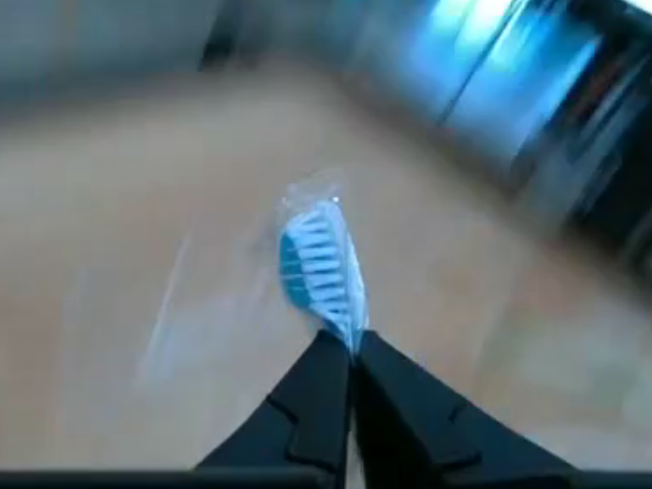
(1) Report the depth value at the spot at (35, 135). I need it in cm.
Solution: 43.3 centimeters.
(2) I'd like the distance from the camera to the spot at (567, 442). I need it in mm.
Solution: 394 millimeters.
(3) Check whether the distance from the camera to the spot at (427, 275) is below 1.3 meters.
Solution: Yes.
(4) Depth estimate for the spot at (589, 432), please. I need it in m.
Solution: 0.415 meters.
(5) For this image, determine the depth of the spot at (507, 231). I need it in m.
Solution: 0.658 meters.
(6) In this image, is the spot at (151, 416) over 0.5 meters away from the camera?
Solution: No.
